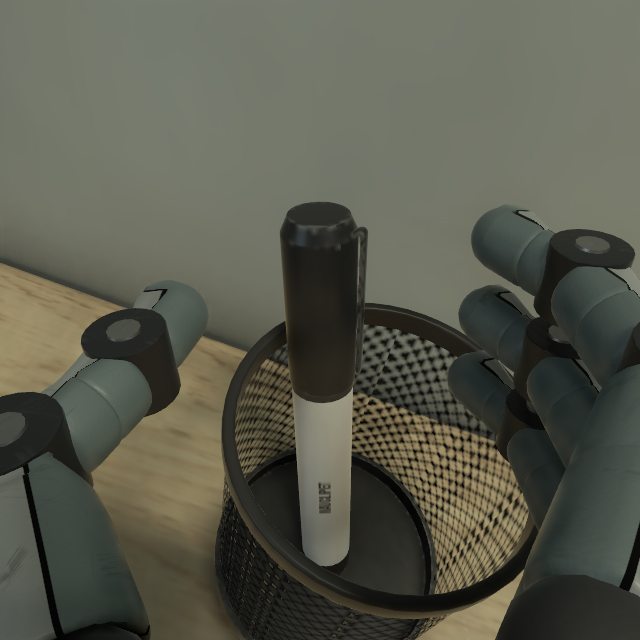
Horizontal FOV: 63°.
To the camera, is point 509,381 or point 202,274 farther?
point 202,274

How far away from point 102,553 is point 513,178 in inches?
5.83

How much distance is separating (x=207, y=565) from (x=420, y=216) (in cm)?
14.7

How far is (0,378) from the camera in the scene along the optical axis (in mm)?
225

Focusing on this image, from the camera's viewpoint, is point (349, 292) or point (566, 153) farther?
point (566, 153)

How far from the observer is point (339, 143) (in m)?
0.171

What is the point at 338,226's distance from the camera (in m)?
0.111

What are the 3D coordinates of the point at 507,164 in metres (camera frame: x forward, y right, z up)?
(0.159, 0.057, 0.047)

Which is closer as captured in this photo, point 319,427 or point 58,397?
point 58,397

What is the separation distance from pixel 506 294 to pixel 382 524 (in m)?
0.129

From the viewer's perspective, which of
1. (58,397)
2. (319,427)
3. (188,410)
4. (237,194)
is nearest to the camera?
(58,397)

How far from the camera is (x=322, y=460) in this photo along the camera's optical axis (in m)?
0.150

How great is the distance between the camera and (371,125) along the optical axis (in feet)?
0.535

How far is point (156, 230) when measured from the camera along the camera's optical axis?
224mm

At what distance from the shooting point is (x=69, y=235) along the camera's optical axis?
24.3 centimetres

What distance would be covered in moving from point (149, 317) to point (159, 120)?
10.8 cm

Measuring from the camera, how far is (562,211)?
0.163m

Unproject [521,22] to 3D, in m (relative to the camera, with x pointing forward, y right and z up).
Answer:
(0.133, 0.051, 0.076)

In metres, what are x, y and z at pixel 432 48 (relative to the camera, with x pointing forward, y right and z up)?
(0.143, 0.031, 0.075)

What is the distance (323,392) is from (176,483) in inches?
4.11

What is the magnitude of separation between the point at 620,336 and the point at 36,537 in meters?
0.082

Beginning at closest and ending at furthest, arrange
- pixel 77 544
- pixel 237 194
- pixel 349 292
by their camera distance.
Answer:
pixel 77 544 → pixel 349 292 → pixel 237 194

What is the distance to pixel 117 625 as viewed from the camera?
0.065 meters
